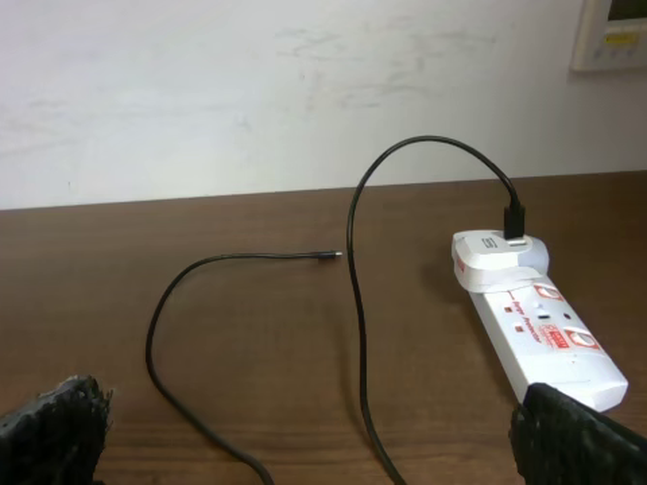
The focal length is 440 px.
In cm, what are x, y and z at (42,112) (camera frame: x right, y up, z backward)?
(-36.9, 17.1, -56.1)

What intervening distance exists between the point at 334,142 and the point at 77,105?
1.114 feet

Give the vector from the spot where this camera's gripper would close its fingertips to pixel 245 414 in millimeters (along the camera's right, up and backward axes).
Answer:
(-51, -83, -202)

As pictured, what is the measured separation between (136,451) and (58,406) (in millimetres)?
235

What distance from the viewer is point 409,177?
619mm

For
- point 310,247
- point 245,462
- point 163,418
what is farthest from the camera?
point 310,247

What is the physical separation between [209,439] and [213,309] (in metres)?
0.14

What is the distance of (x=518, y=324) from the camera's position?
321mm

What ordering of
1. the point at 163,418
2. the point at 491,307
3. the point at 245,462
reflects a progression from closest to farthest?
the point at 245,462 < the point at 163,418 < the point at 491,307

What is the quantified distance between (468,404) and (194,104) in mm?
473

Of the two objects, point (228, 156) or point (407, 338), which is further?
point (228, 156)

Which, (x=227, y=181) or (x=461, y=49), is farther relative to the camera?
(x=227, y=181)

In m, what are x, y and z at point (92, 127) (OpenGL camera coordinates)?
(-0.308, 0.154, -0.572)

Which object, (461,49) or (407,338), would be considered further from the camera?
(461,49)

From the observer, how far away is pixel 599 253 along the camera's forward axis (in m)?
0.44

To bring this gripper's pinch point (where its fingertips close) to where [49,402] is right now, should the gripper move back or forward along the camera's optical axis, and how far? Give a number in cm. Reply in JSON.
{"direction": "back", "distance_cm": 1.8}

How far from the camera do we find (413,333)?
359 millimetres

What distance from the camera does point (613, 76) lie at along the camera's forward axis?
0.55 metres

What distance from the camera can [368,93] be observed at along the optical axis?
55.9 cm

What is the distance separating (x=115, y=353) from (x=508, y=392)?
30.3cm

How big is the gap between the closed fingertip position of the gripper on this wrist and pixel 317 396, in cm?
22.5

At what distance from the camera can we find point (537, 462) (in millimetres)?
89

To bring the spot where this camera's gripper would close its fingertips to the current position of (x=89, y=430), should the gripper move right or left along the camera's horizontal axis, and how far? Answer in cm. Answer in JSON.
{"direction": "left", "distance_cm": 4.6}

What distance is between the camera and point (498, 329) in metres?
0.33

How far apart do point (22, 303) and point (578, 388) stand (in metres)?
0.48

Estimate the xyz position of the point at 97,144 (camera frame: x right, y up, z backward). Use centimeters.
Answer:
(-30.7, 13.3, -58.5)

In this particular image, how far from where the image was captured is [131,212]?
1.952 feet
